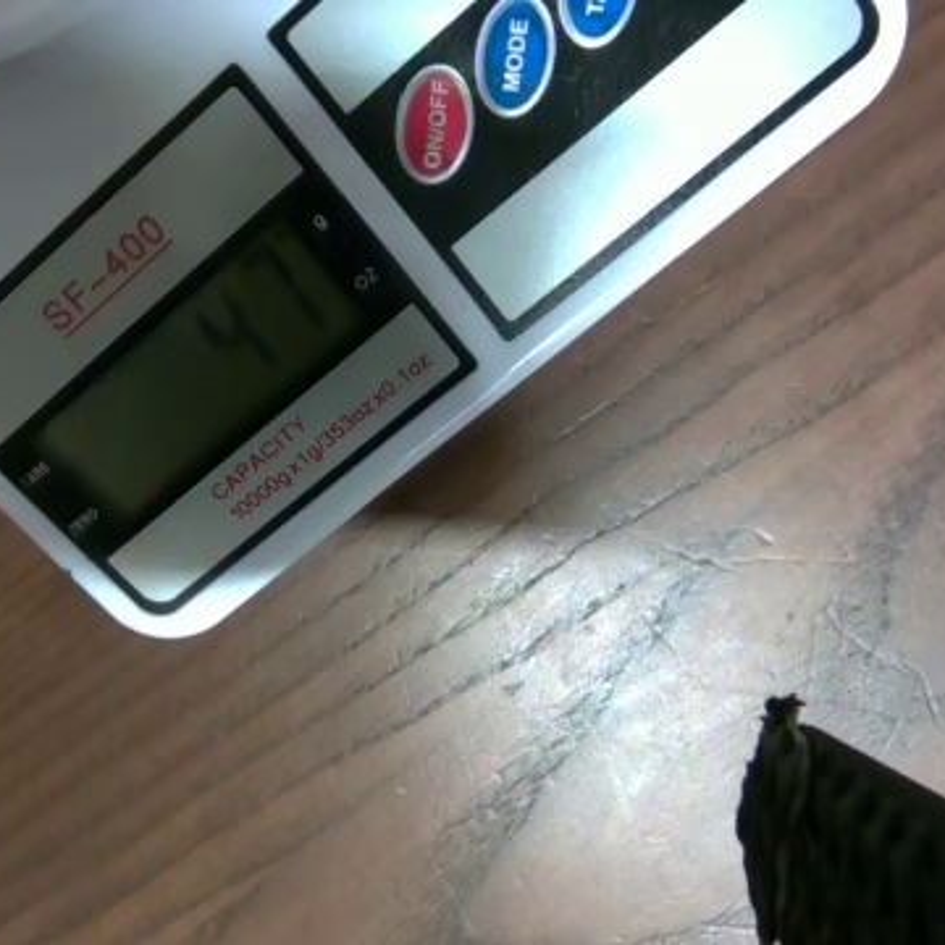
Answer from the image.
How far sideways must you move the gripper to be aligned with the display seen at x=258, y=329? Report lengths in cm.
Left 1.3 cm
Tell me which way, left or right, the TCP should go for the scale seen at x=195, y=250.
Left
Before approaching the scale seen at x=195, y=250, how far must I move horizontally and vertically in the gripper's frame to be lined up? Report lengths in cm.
Left 2.2 cm and up 4.7 cm
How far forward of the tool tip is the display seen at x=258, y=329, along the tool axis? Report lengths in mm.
~54 mm
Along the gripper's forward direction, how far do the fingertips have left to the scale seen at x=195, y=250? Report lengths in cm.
~5.6 cm
